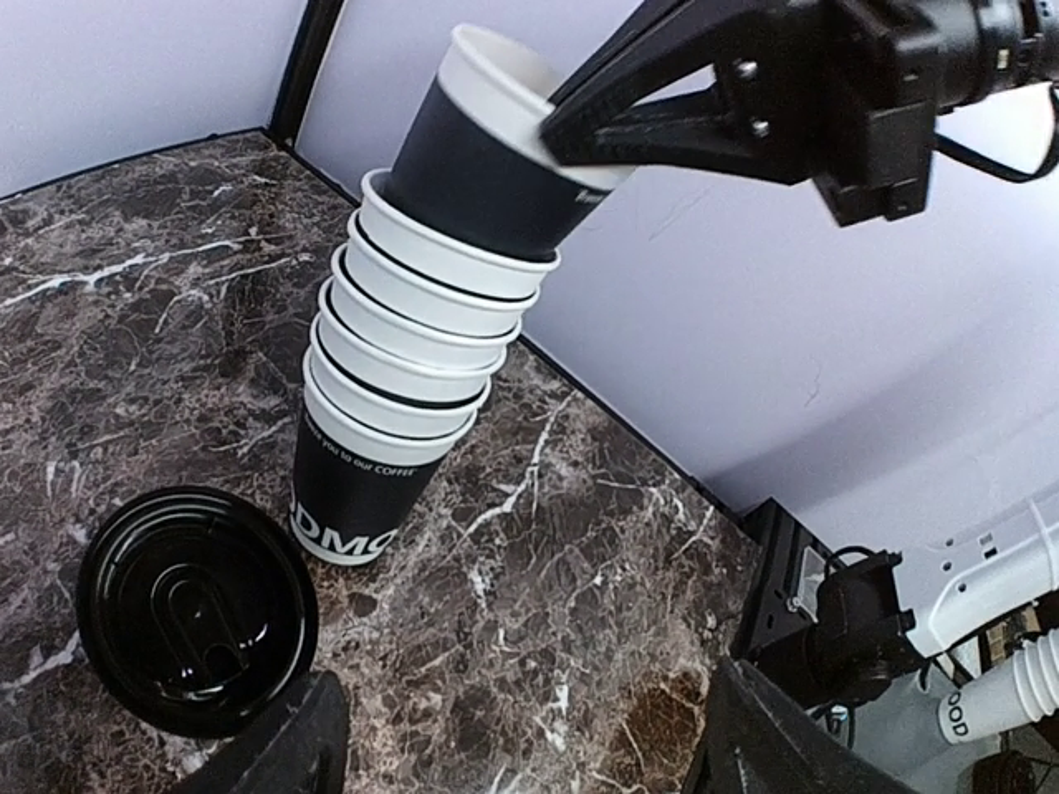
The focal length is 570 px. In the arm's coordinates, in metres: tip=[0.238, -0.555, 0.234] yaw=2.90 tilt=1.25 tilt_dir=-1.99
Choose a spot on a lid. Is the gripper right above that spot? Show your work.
Lid: at (196, 599)
Going straight down, the gripper lands at: (328, 784)
Gap right in the picture ≈ -0.075 m
Gap up in the picture ≈ 0.048 m
Picture right, in the arm's axes = (cos(yaw), sin(yaw)) = (cos(2.90), sin(2.90)) = (-0.971, 0.239)
Picture up, in the arm's axes = (-sin(yaw), cos(yaw)) = (-0.239, -0.971)
Move = gap right · picture right + gap up · picture up = -0.075 · (-0.971, 0.239) + 0.048 · (-0.239, -0.971) = (0.061, -0.065) m
Target = tip + move = (0.238, -0.555) + (0.061, -0.065) = (0.299, -0.620) m
Length of the move = √(0.061² + (-0.065)²) = 0.089 m
Lined up (within 0.02 m)? 0.089 ≥ 0.02, so no
